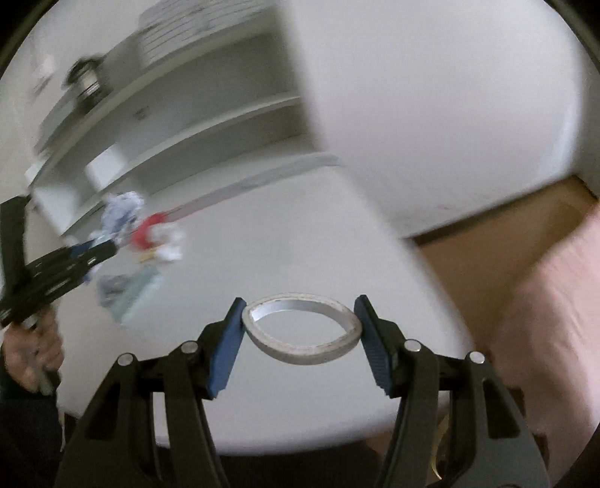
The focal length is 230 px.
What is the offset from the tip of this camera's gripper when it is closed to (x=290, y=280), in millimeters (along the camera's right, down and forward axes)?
(-12, -1, 109)

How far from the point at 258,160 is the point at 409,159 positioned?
516 millimetres

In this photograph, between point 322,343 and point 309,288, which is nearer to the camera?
point 322,343

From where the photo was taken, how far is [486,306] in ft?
2.230

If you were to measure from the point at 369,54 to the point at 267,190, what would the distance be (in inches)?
19.50

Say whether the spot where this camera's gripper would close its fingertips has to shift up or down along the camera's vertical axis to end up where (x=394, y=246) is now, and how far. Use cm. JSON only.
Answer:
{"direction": "up", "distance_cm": 3.6}

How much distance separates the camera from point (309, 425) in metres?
0.135

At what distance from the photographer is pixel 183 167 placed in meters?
0.529

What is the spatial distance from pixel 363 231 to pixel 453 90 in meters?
0.730

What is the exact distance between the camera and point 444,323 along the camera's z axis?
0.161 meters

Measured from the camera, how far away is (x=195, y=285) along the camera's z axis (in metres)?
0.266

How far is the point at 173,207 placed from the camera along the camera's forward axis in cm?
44.3

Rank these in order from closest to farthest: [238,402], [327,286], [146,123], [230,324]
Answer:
[230,324], [238,402], [327,286], [146,123]

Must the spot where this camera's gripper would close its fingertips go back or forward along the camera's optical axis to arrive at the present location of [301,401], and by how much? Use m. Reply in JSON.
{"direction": "forward", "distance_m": 0.022}

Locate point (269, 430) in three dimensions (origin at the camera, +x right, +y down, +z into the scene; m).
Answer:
(-0.025, 0.145, 0.137)

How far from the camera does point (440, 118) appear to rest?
23.09 inches

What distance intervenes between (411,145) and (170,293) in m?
0.771

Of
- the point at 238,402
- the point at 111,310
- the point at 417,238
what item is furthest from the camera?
the point at 417,238

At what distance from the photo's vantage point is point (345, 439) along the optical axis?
0.121m

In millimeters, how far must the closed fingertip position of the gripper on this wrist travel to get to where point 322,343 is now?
72

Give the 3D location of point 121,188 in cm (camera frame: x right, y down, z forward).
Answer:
(-45.7, -14.7, 44.2)

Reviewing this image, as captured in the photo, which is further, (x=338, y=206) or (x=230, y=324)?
(x=338, y=206)

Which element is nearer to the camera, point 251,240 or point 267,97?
point 251,240

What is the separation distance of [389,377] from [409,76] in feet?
2.479

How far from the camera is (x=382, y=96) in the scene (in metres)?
0.530

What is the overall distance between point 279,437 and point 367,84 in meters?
0.732

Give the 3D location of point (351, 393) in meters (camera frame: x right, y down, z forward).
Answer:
(0.039, 0.112, 0.146)
